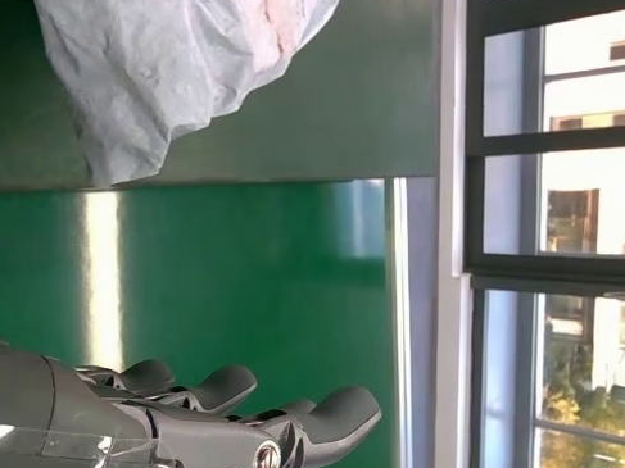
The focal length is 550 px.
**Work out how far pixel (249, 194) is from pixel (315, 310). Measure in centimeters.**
16.9 cm.

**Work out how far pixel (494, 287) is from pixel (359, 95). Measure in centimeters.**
269.1 cm.

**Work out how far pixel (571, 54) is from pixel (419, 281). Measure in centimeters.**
132.0 cm.

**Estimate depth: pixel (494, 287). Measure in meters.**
3.081 m.

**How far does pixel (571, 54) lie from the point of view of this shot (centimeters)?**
292.0 cm.

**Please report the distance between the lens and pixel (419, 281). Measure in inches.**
111.2 in.

